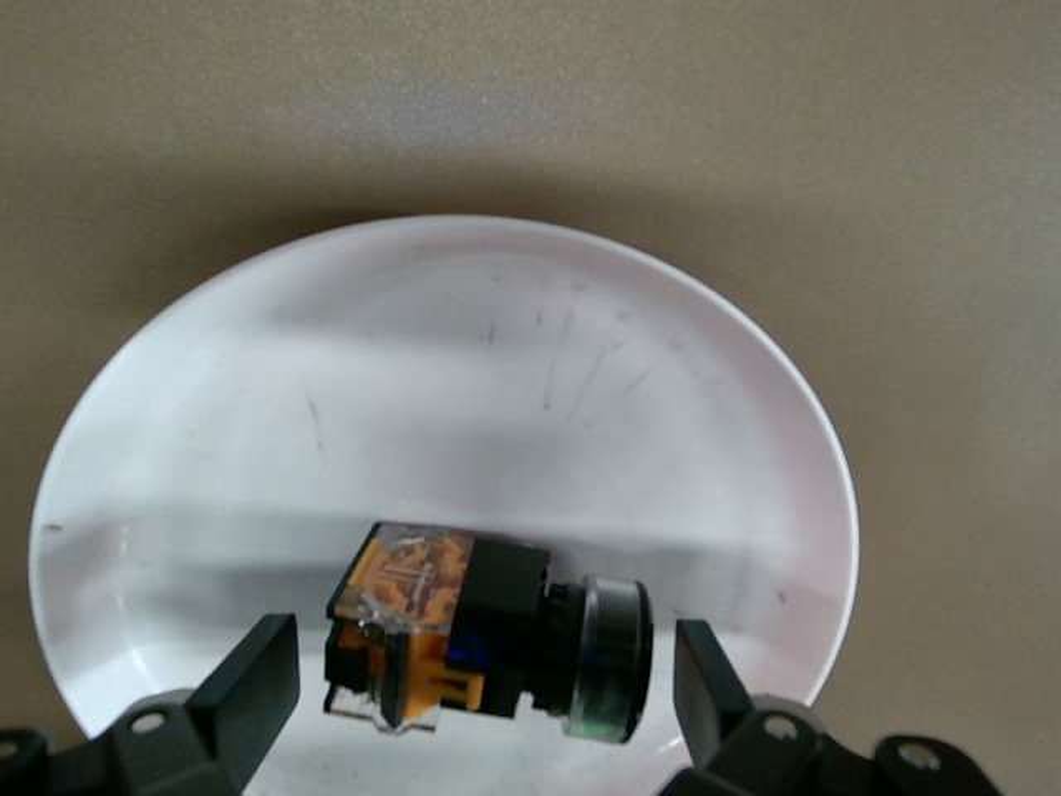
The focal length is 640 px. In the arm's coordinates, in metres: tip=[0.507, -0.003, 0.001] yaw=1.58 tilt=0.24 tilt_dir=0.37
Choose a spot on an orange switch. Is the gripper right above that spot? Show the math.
Orange switch: pixel (483, 630)
Spot straight below the gripper: (491, 618)
Error right in the image ≈ -0.002 m
Error up in the image ≈ 0.024 m
Image right, in the arm's axes = (cos(yaw), sin(yaw)) = (cos(1.58), sin(1.58)) = (-0.009, 1.000)
Image up, in the arm's axes = (-sin(yaw), cos(yaw)) = (-1.000, -0.009)
Move = error right × image right + error up × image up = -0.002 × (-0.009, 1.000) + 0.024 × (-1.000, -0.009) = (-0.024, -0.002) m
Target = tip + move = (0.507, -0.003) + (-0.024, -0.002) = (0.483, -0.005) m
Length of the move = √((-0.024)² + (-0.002)²) = 0.024 m
Lined up (within 0.02 m)? 0.024 ≥ 0.02, so no
